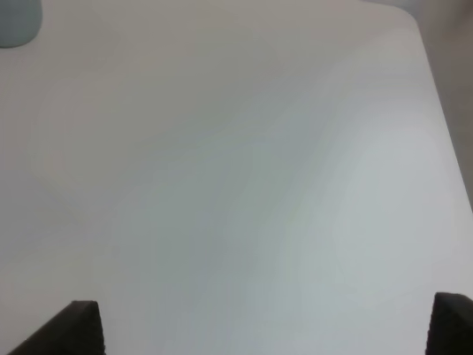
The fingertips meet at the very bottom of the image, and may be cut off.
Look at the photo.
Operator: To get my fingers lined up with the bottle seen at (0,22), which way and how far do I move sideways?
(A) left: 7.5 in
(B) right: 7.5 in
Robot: A
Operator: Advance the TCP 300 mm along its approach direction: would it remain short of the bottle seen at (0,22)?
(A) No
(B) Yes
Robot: B
